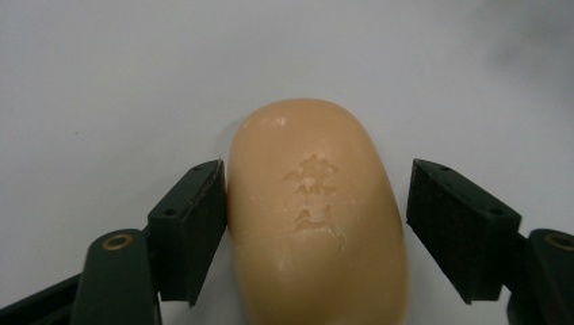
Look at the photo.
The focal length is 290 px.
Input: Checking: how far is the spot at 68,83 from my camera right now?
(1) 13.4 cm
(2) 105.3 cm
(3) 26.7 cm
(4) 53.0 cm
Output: (1)
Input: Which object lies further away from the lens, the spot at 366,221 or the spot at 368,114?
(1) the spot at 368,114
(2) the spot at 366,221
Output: (1)
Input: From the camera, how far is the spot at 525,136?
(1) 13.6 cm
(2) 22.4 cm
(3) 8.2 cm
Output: (1)
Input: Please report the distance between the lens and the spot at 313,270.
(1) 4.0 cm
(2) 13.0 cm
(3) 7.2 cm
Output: (3)
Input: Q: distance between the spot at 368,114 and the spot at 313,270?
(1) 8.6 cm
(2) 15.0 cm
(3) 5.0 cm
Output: (1)
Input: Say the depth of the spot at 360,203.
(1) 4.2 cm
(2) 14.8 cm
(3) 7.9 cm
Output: (3)
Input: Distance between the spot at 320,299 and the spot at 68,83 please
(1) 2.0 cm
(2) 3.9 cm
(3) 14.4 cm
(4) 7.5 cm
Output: (3)
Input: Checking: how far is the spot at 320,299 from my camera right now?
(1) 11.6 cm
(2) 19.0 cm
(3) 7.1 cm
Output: (3)
